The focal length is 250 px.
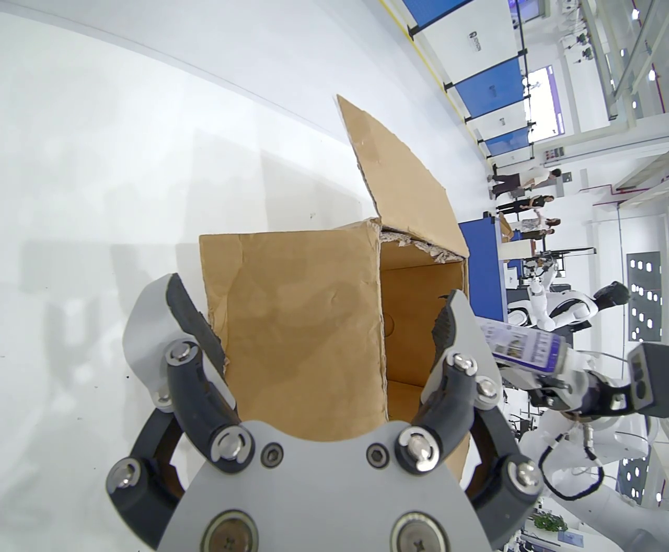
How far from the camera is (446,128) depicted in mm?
3558

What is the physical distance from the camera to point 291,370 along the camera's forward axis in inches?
6.07

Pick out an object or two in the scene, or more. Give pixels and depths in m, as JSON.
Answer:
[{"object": "can", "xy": [528, 347], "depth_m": 0.279}]

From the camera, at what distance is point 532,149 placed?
18.088ft

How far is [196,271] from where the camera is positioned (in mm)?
233

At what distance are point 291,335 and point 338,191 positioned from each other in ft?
1.065

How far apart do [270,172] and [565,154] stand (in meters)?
7.975

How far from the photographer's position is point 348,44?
1763 mm

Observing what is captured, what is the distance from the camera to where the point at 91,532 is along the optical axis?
0.505 ft

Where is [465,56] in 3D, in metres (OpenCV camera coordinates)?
(1.861, -3.021, 3.101)

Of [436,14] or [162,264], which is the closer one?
[162,264]

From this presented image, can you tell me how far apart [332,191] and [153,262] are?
11.25 inches

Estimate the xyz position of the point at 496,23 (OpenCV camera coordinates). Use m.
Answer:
(1.987, -3.016, 2.582)

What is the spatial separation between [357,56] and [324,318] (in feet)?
8.057

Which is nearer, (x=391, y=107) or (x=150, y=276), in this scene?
(x=150, y=276)

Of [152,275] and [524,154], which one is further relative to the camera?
[524,154]

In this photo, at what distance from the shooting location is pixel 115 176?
0.614 feet

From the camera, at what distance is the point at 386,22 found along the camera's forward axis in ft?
7.597
